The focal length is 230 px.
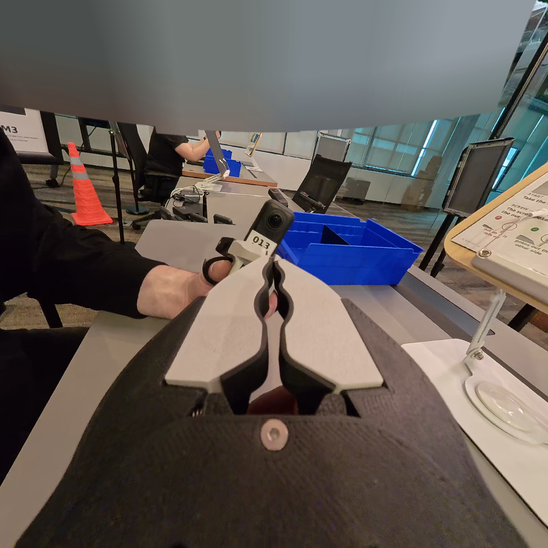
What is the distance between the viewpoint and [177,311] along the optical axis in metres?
0.316

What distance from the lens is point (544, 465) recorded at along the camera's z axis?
24.4 cm

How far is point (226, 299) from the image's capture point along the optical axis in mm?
94

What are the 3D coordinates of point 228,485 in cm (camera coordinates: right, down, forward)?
(-0.9, 4.0, 4.3)

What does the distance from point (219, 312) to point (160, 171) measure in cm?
238.1

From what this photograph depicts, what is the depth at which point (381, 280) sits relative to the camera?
1.763ft

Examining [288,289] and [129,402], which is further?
[288,289]

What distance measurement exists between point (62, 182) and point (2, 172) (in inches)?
158.18

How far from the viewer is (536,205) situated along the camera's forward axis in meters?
0.291

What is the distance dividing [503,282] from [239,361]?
1.097 ft

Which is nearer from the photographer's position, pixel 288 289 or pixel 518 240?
pixel 288 289

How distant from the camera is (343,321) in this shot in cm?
8.5

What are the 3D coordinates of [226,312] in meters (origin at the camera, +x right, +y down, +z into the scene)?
(-0.018, 0.015, 0.088)

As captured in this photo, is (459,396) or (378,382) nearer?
(378,382)

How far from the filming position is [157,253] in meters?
0.501

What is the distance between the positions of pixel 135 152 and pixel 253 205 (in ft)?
4.364

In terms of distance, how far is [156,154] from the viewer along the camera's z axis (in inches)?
78.33
